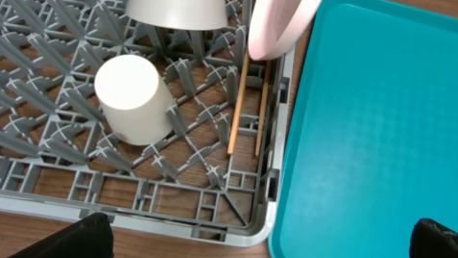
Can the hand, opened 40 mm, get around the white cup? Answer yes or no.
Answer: No
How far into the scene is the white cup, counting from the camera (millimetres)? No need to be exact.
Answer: 279 mm
